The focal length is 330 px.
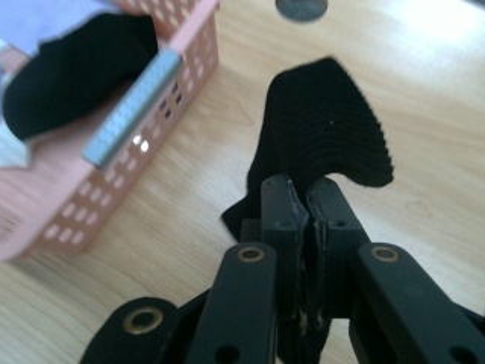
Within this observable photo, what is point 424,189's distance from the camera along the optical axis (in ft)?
0.814

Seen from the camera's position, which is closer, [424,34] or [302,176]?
[302,176]

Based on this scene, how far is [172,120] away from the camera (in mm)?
263

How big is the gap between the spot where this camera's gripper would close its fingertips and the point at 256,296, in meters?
0.057

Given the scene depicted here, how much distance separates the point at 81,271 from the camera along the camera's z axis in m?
0.245

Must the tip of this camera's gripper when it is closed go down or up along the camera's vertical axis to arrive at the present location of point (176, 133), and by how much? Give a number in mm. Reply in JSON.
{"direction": "up", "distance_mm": 46}

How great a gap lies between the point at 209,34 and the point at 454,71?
0.213m

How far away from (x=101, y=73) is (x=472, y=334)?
0.879ft

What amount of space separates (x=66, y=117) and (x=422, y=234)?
0.916ft

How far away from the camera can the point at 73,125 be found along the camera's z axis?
276mm

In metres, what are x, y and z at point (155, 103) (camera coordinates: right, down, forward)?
(-0.051, -0.046, 0.197)

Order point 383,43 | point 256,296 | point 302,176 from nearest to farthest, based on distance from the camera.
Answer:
1. point 256,296
2. point 302,176
3. point 383,43

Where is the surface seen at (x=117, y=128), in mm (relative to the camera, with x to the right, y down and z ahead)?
(-67, -29, 183)

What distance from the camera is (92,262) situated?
0.246 m

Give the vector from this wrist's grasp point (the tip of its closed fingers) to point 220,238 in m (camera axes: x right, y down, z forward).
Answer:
(-0.033, 0.036, 0.135)

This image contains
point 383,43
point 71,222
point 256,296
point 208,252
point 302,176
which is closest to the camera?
point 256,296

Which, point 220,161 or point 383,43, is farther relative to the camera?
point 383,43

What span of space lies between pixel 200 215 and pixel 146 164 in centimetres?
5.9

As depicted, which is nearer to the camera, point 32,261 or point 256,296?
point 256,296

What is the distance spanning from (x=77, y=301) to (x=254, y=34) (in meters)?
0.258

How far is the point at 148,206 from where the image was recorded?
0.839 ft

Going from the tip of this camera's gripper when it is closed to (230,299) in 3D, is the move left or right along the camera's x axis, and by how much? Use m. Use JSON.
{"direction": "left", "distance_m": 0.020}

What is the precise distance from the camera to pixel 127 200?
0.258 meters

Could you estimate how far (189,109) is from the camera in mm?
278

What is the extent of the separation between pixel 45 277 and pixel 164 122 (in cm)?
13.9

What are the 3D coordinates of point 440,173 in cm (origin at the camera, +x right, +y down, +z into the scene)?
(15.8, -0.7, 25.1)

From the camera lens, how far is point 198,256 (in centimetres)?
24.3
